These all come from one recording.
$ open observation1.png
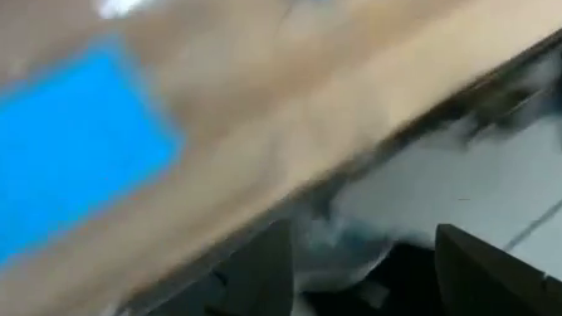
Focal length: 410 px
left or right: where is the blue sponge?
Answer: left
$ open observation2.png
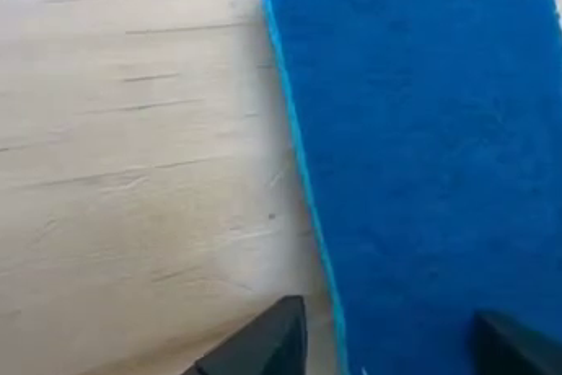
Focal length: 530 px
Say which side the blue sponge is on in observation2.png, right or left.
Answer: right
